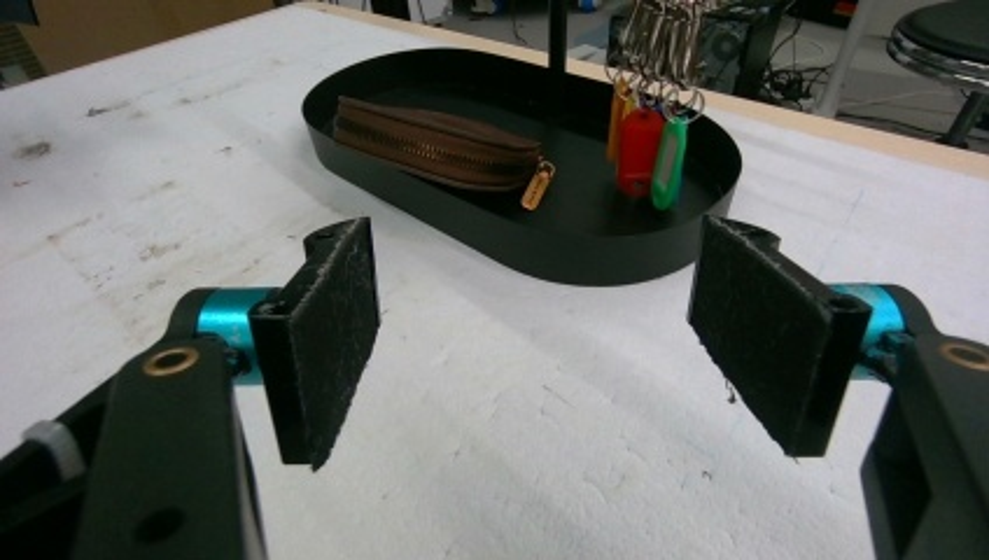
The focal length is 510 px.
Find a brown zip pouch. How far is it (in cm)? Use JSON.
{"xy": [456, 150], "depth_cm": 25.5}
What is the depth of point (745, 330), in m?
0.092
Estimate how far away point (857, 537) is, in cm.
15.3
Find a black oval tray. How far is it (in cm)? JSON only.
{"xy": [595, 239], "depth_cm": 21.8}
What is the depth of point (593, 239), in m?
0.219
